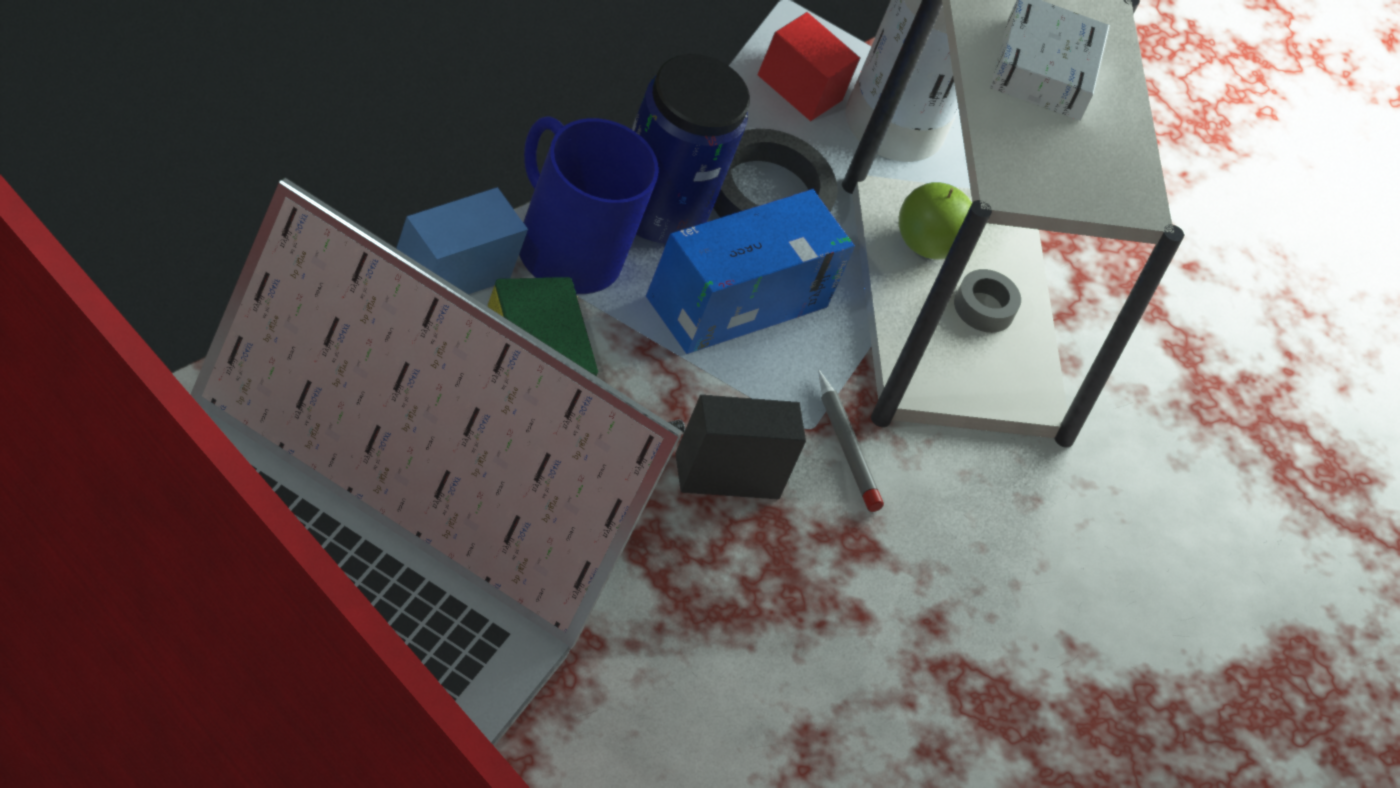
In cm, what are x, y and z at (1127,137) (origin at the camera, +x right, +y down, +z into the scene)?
(32.9, -19.7, 331.5)

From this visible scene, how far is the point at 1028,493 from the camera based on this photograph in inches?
134.23

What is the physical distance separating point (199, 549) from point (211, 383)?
0.517 metres

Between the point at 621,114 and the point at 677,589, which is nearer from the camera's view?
the point at 677,589

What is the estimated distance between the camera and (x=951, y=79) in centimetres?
353.0

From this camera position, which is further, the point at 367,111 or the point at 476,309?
the point at 367,111

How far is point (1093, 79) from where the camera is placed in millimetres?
3299

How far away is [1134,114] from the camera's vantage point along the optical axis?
3333 millimetres

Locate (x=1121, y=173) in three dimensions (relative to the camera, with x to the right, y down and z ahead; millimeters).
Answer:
(322, -168, 3288)

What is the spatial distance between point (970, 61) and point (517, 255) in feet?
1.267

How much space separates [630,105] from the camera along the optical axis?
4.670m

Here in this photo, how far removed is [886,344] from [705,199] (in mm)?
186

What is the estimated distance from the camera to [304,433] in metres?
3.198

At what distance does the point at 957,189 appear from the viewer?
137.76 inches

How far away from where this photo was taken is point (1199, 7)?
3.823 m

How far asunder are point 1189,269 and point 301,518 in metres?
0.848

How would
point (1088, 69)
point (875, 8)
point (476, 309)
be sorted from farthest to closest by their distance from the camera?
point (875, 8) → point (1088, 69) → point (476, 309)
